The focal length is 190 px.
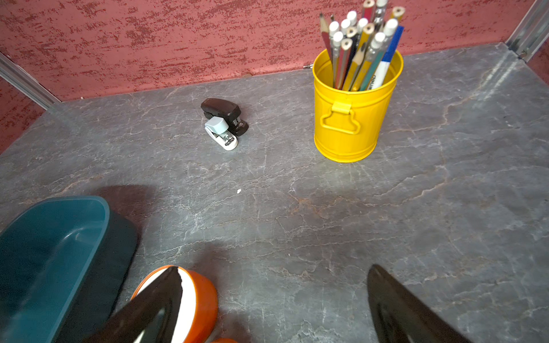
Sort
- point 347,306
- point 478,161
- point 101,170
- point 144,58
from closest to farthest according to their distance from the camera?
point 347,306 < point 478,161 < point 101,170 < point 144,58

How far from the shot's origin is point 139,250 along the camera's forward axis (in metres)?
0.269

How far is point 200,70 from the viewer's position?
0.492 metres

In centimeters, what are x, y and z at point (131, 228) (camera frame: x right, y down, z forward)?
(-19.1, 7.7, 26.4)

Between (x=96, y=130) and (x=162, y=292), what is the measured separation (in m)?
0.540

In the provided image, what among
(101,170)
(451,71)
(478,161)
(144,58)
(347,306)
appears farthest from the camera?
(144,58)

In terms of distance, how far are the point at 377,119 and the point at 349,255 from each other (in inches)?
5.84

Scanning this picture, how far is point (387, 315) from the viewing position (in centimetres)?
8.0

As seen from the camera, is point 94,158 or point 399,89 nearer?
point 399,89

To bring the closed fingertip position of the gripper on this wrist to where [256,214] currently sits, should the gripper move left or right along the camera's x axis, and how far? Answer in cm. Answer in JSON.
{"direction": "left", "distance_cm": 2.1}

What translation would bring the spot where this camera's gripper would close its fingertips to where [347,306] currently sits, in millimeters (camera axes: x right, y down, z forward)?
(76, 79, 98)

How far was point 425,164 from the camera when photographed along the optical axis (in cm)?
25.5

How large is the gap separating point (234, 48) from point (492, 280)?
0.527 meters

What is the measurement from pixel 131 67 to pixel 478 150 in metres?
0.722

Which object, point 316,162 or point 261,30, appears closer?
point 316,162

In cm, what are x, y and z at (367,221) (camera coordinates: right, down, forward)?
(11.6, 6.0, 23.2)

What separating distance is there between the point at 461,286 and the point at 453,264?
1.8 cm

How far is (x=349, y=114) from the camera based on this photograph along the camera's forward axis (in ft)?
0.677

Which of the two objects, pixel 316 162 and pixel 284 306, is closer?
pixel 284 306

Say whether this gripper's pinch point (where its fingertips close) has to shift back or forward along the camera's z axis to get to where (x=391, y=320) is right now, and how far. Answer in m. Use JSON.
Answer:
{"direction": "back", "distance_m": 0.017}

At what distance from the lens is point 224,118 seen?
329 mm

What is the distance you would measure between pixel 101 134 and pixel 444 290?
0.642m

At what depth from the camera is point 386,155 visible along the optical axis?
0.895 feet

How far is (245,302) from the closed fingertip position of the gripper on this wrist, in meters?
0.149

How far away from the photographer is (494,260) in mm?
189

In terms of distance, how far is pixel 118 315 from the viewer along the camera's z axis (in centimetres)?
6.7

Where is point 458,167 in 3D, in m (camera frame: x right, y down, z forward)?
(0.238, 0.000, 0.244)
